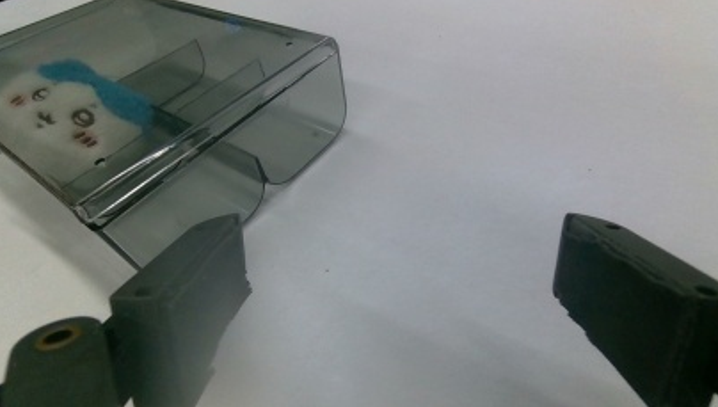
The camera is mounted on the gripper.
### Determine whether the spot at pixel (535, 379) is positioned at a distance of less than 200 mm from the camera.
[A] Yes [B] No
A

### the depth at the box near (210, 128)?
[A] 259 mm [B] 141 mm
B

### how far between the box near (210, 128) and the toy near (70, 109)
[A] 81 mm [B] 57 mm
A

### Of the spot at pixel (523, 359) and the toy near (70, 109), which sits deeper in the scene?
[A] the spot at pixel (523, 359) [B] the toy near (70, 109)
B

